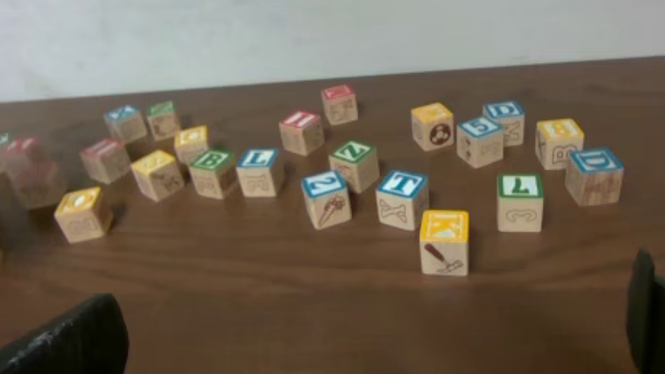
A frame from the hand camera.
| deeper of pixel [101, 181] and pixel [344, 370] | Pixel [101, 181] |
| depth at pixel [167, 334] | 12.9in |
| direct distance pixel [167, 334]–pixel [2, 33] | 21.6in |
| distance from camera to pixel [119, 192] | 18.7in |
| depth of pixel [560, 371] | 10.3in |
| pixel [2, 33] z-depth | 26.0in |
